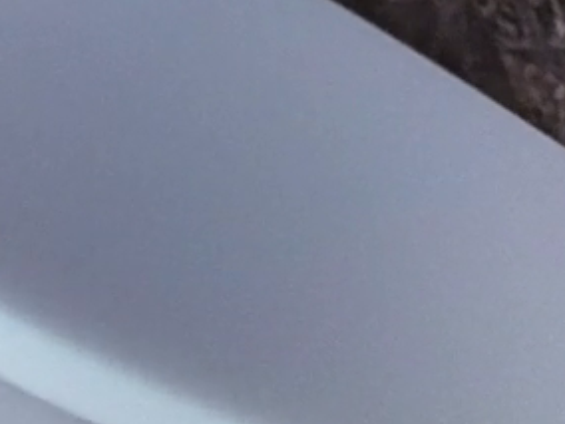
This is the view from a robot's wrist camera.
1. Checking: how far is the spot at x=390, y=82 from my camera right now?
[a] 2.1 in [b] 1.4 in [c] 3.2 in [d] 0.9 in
a
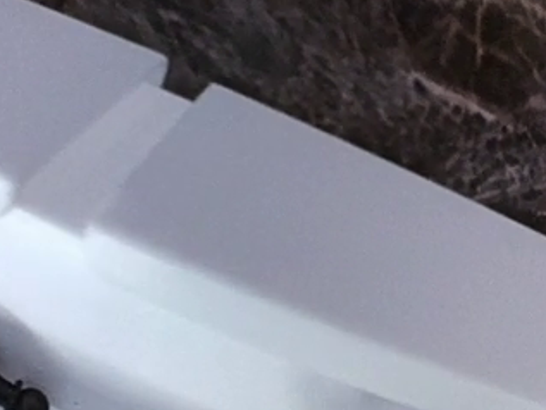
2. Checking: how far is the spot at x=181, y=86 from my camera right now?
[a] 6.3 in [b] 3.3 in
b
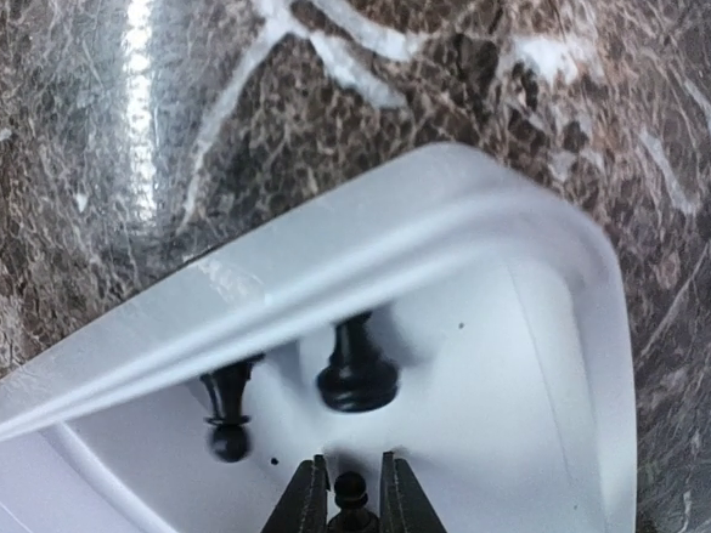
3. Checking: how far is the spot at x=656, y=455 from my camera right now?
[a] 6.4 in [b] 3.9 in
b
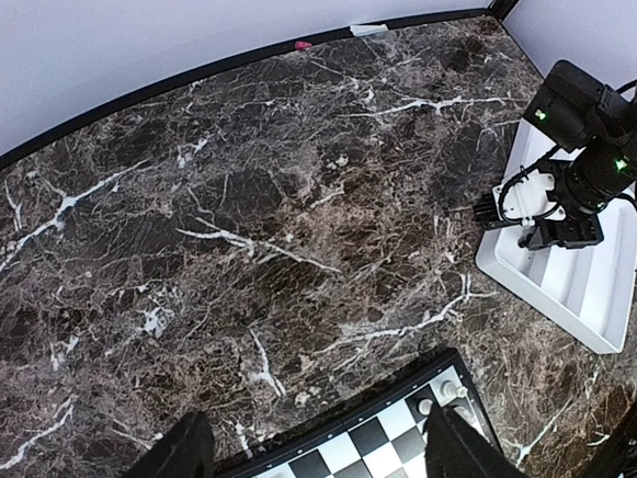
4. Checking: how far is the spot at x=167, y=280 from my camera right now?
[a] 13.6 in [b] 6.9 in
a
